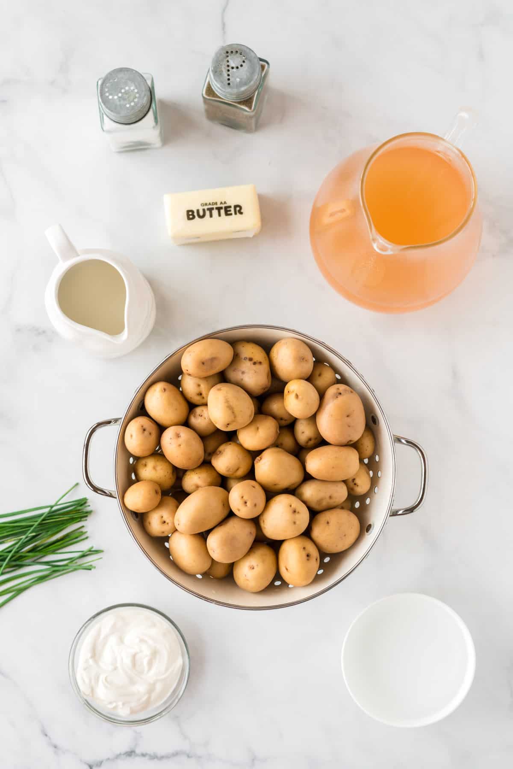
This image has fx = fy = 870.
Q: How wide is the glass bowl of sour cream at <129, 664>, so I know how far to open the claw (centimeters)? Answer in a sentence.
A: To grasp the glass bowl of sour cream at <129, 664>, the gripper must open about 10.5 cm.
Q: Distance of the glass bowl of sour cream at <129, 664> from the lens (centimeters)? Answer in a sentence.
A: Relative to the camera, the glass bowl of sour cream at <129, 664> sits at a depth of 76.2 cm.
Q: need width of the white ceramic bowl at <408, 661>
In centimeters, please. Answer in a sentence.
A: A gripper closing on the white ceramic bowl at <408, 661> needs an opening of about 11.7 cm.
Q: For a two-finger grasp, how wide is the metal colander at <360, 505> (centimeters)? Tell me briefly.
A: For the metal colander at <360, 505>, the width is 27.4 cm.
